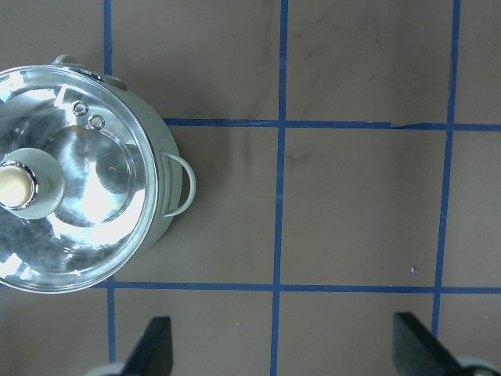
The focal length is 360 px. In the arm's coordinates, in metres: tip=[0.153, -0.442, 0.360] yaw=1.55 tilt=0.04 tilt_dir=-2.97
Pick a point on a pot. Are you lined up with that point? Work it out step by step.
Pot: at (91, 172)
Spot straight below the gripper: (263, 215)
Error right in the picture ≈ -0.195 m
Error up in the picture ≈ 0.066 m
Picture right, in the arm's axes = (cos(yaw), sin(yaw)) = (cos(1.55), sin(1.55)) = (0.021, 1.000)
Picture up, in the arm's axes = (-sin(yaw), cos(yaw)) = (-1.000, 0.021)
Move = error right × picture right + error up × picture up = -0.195 × (0.021, 1.000) + 0.066 × (-1.000, 0.021) = (-0.070, -0.194) m
New position = tip + move = (0.153, -0.442) + (-0.070, -0.194) = (0.083, -0.636) m
Distance to move = √((-0.070)² + (-0.194)²) = 0.206 m
Lined up (within 0.02 m)? 0.206 ≥ 0.02, so no
